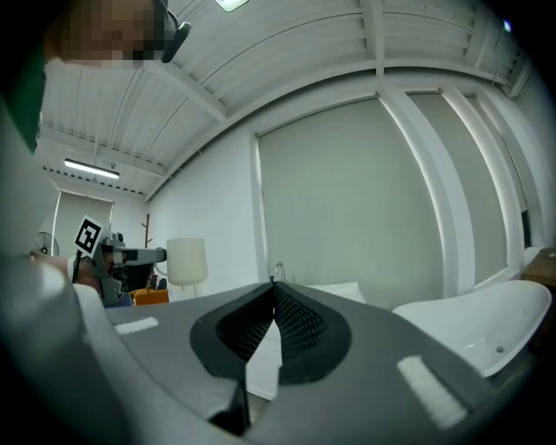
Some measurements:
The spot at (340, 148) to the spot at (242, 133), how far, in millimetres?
1272 millimetres
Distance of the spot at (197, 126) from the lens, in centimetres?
161.5 centimetres
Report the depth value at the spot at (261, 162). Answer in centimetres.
155.8 centimetres
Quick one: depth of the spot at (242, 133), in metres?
1.566 metres
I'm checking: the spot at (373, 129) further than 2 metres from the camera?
no
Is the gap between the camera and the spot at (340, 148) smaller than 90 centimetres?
no
